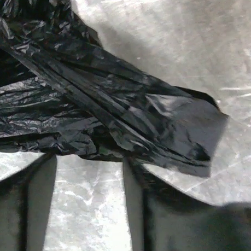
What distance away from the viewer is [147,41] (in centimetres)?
16.5

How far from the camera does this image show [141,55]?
16.8cm

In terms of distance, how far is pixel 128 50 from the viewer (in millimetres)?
165

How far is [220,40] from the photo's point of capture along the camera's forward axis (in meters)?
0.173

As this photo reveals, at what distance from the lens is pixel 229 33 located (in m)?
0.172

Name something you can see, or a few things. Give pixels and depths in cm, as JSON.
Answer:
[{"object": "trash bag", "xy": [30, 88], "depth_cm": 12.9}]

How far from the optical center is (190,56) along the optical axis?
6.82 inches

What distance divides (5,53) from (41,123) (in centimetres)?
4.3

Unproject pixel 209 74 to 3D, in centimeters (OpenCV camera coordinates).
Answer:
(6.1, -3.7, 18.0)

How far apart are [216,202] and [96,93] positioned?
171mm

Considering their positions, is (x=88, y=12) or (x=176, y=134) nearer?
(x=176, y=134)

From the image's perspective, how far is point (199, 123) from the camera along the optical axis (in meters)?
0.106

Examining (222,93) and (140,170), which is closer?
(140,170)

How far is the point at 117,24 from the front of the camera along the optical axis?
0.159m

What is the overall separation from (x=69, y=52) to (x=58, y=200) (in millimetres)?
139

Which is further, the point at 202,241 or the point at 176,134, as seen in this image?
the point at 176,134

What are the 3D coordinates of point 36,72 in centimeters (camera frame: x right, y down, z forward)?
(-4.1, -2.4, 10.5)

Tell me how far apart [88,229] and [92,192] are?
0.134 ft
